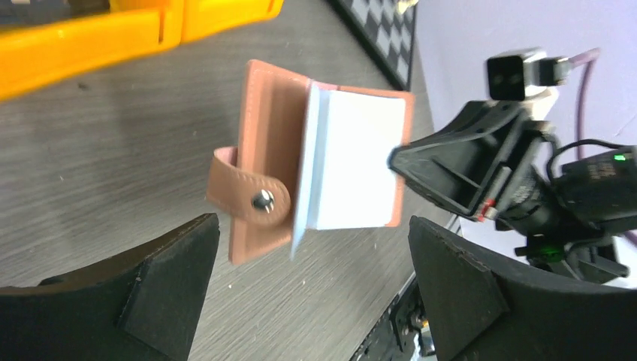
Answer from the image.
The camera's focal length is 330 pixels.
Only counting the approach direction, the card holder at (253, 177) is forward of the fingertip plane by 0.02 m.
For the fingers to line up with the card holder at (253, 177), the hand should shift 0.03 m to the left.
